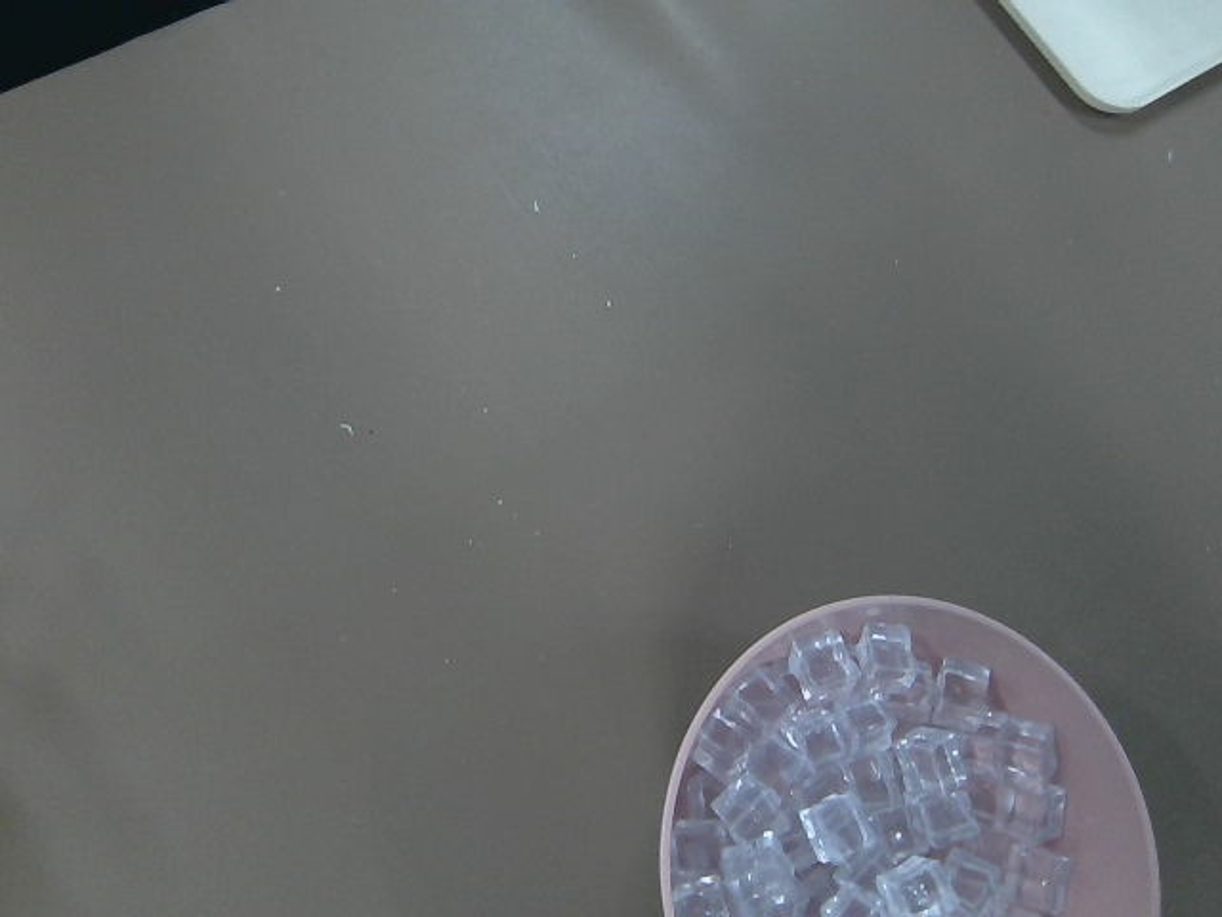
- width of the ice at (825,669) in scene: 24 mm.
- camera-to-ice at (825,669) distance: 380 mm.
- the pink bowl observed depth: 362 mm.
